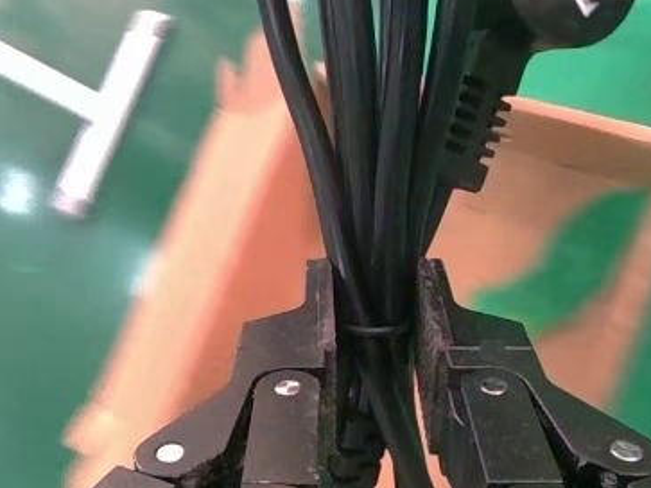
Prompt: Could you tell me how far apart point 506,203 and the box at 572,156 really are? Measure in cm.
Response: About 3.5 centimeters.

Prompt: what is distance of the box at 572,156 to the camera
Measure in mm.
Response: About 318 millimeters.

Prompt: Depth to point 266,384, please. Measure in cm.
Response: About 11.9 centimeters.

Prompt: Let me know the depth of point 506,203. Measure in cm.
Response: About 33.8 centimeters.

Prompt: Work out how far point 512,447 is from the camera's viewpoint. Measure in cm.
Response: About 10.3 centimeters.

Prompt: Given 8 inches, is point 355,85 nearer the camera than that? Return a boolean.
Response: True

